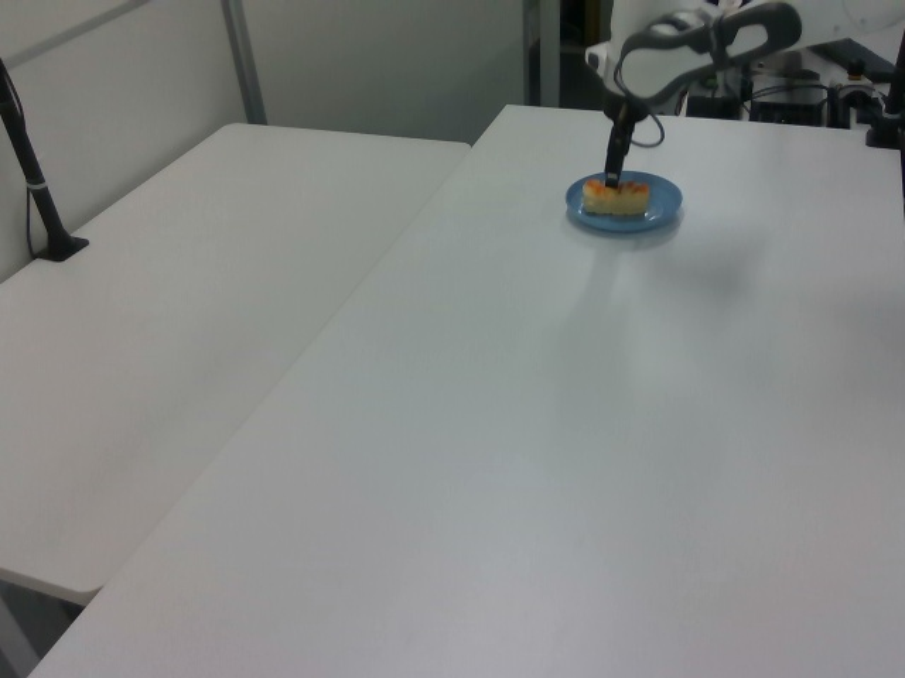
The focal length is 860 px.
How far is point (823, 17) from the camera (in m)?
1.01
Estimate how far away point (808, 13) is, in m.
1.01
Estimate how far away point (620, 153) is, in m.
1.36
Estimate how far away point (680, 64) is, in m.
1.12
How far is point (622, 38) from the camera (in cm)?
125.1
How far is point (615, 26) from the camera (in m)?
1.25
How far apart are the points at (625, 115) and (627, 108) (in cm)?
1.3
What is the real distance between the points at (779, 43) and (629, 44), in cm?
20.4
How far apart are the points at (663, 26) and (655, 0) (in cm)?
6.2
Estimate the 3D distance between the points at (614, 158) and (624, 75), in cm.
20.4
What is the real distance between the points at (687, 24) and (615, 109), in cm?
20.1
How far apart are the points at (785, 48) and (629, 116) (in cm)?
32.4
